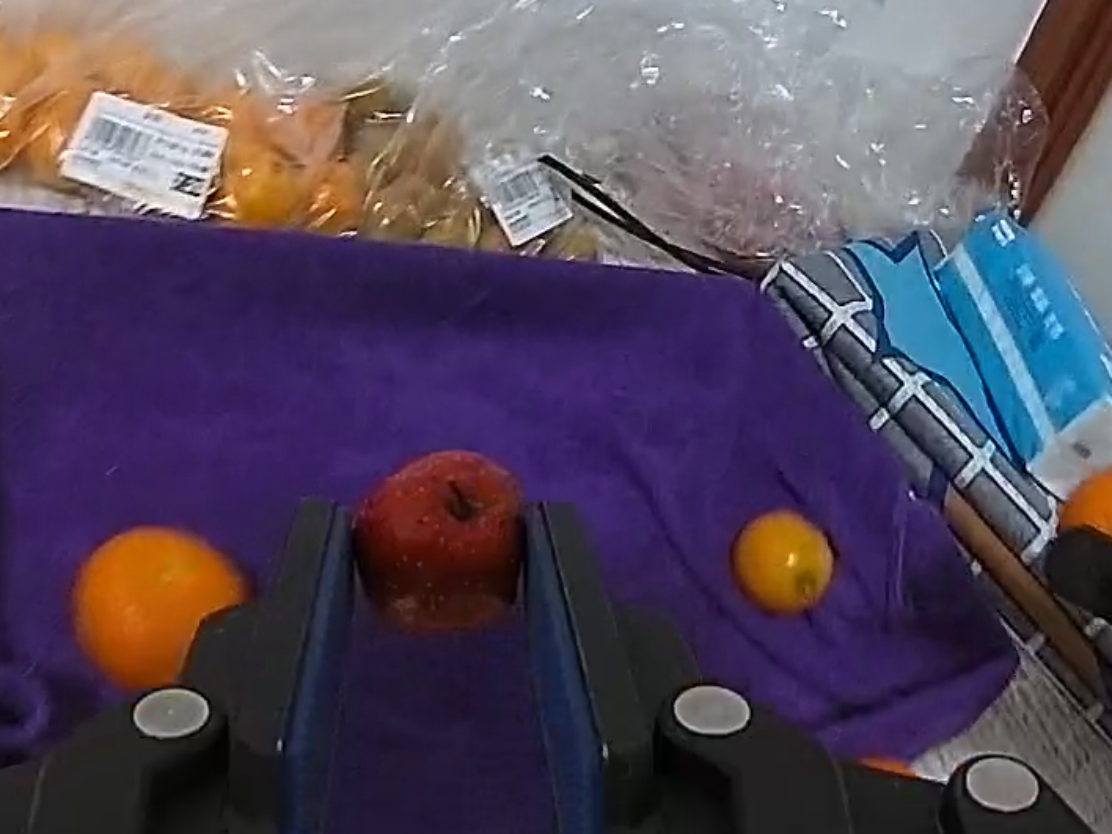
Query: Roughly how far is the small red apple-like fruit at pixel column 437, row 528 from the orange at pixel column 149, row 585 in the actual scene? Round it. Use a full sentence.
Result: The 3D distance between the small red apple-like fruit at pixel column 437, row 528 and the orange at pixel column 149, row 585 comes to 12 centimetres.
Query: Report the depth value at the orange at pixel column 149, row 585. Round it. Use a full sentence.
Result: The distance from the camera to the orange at pixel column 149, row 585 is 20 centimetres.
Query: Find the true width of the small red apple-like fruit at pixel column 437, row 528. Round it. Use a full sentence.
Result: The small red apple-like fruit at pixel column 437, row 528 measures 2 centimetres across.
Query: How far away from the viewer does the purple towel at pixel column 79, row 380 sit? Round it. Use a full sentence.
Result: From where the picture was taken, the purple towel at pixel column 79, row 380 is about 27 centimetres away.
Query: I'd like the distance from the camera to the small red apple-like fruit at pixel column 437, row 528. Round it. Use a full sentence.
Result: The distance from the camera to the small red apple-like fruit at pixel column 437, row 528 is 11 centimetres.
